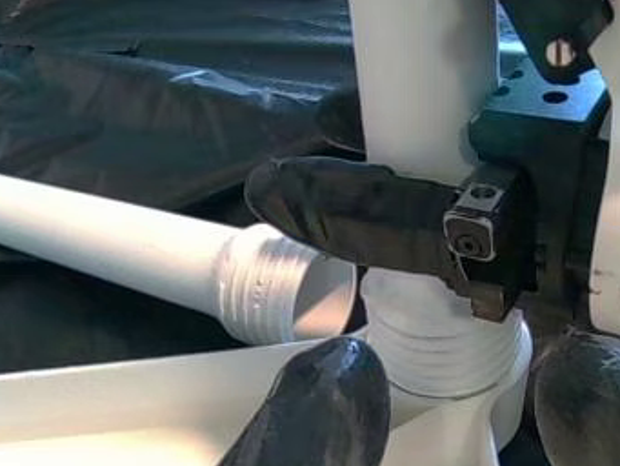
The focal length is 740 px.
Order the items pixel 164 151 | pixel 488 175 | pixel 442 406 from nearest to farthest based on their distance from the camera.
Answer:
pixel 488 175 → pixel 442 406 → pixel 164 151

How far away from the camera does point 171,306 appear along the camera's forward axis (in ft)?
1.06

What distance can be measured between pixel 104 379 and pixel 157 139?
0.19 metres

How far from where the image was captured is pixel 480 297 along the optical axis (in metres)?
0.17

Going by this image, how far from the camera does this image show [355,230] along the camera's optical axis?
7.63 inches

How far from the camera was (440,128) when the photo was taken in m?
0.18

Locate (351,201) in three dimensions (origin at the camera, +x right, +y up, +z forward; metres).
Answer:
(0.011, 0.008, 0.192)

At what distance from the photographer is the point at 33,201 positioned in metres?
0.34

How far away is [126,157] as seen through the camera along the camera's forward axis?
1.316 ft

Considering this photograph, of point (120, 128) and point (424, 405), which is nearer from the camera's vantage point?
point (424, 405)

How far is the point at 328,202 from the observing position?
0.20 metres

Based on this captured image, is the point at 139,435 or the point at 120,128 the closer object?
the point at 139,435

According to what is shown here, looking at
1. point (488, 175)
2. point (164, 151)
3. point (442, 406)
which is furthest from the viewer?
point (164, 151)

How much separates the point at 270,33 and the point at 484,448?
351mm

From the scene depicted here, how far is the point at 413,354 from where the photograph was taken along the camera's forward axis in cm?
22.5

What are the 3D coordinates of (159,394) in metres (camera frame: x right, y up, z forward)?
(-0.050, -0.054, 0.251)

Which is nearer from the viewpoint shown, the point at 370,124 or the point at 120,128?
the point at 370,124

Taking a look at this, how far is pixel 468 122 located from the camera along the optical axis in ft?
0.59

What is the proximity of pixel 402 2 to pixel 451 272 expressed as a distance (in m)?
0.06

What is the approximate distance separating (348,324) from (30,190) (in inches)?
6.28

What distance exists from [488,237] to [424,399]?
0.289 ft

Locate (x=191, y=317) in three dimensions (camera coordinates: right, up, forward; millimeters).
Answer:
(-48, -36, 315)

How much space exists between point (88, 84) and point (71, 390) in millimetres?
267
